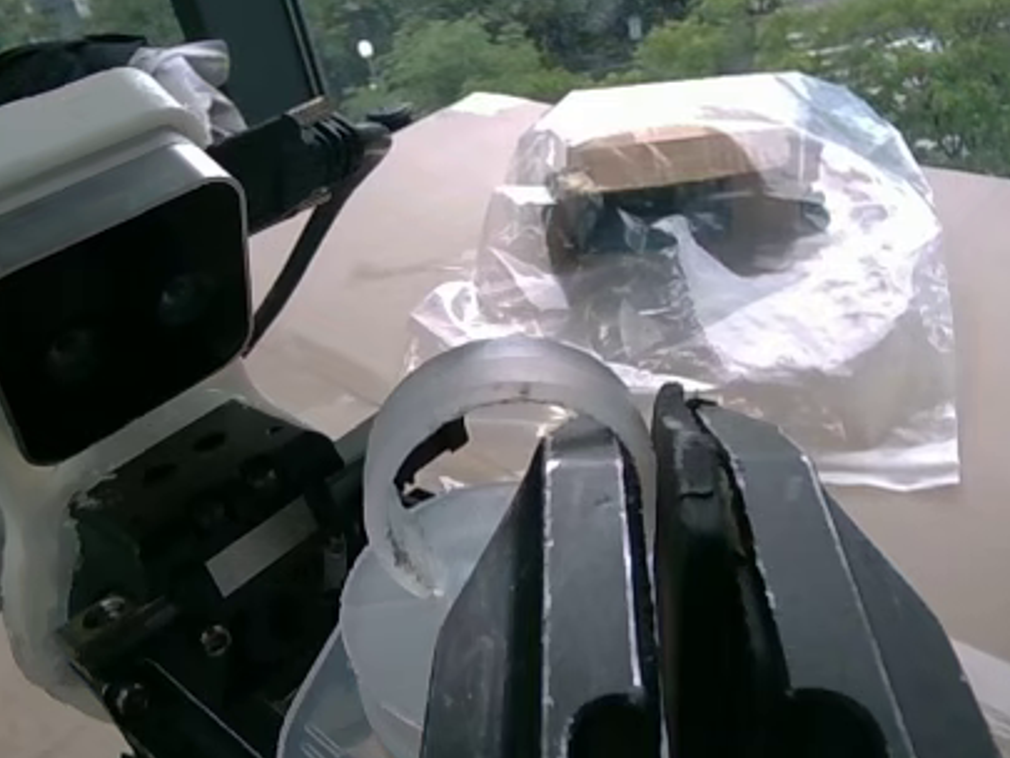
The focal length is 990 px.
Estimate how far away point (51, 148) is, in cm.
13.1
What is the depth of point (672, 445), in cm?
8.6
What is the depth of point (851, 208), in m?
0.469
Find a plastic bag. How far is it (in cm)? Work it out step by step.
Pixel: (729, 238)
Edge pixels: (498, 190), (952, 316)
Apparent span = √((952 - 498)² + (316 - 190)²) = 471 px
Physical span ≈ 23.8 cm
Distance = focal length · physical span / apparent span = 990 · 23.8 / 471 = 50.0 cm
